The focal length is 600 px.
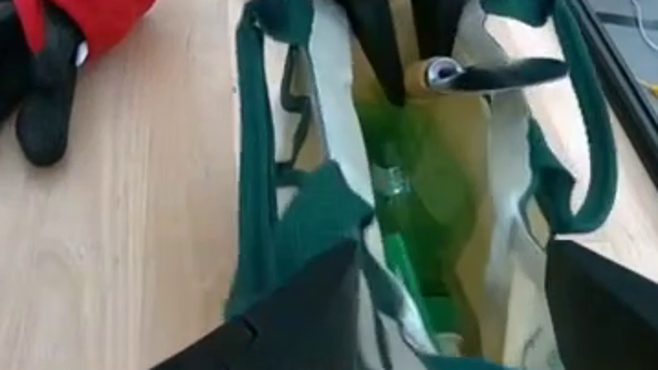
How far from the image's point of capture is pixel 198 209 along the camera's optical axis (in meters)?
0.329

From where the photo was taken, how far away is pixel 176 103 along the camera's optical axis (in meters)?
0.369

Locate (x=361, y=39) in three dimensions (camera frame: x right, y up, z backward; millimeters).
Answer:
(14, 59, -237)

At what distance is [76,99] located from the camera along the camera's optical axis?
35.5cm

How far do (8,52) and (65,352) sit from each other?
0.506ft

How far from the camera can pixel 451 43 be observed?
0.807 ft

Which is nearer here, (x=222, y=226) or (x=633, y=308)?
(x=633, y=308)

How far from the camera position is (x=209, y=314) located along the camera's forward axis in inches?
11.64

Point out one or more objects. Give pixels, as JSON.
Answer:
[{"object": "bag", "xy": [446, 270]}]

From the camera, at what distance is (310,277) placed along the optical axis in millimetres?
89

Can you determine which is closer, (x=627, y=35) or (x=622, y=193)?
(x=622, y=193)

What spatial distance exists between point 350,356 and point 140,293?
0.221m

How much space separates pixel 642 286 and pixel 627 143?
1.348 feet

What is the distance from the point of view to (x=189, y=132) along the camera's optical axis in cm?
35.8

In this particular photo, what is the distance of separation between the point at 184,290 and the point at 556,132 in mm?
287

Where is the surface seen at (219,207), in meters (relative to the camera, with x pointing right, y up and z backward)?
(-0.059, -0.012, -0.332)

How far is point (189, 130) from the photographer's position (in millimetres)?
359

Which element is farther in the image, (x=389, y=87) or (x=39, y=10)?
(x=39, y=10)
